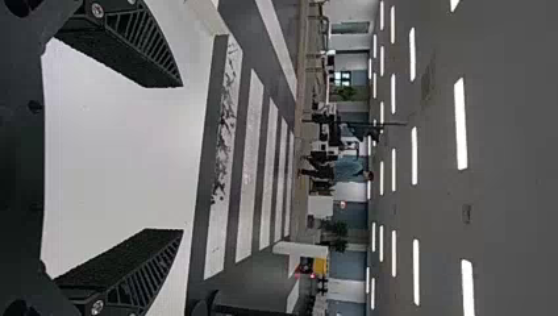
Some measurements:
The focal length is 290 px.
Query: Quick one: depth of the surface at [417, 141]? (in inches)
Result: approximately 238.7 inches
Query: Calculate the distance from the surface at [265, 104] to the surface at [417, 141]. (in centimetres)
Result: approximately 371.7 centimetres
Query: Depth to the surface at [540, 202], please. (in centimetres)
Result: approximately 235.6 centimetres
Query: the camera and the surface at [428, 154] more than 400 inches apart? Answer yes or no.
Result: no
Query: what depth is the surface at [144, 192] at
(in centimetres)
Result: approximately 47.4 centimetres
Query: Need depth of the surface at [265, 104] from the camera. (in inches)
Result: approximately 161.0 inches
